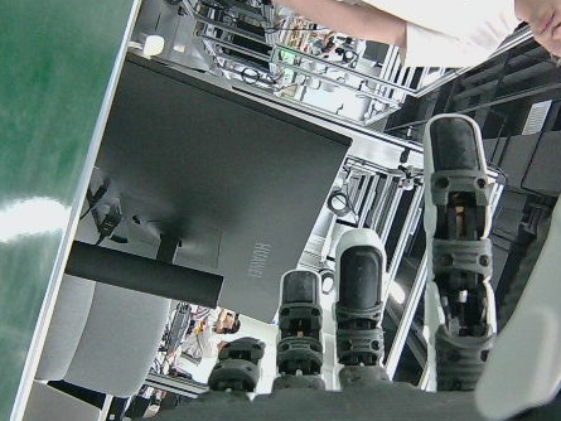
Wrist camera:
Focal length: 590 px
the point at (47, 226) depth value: 238 millimetres
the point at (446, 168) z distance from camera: 168 millimetres
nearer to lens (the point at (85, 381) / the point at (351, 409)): the point at (351, 409)
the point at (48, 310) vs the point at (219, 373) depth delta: 91 millimetres
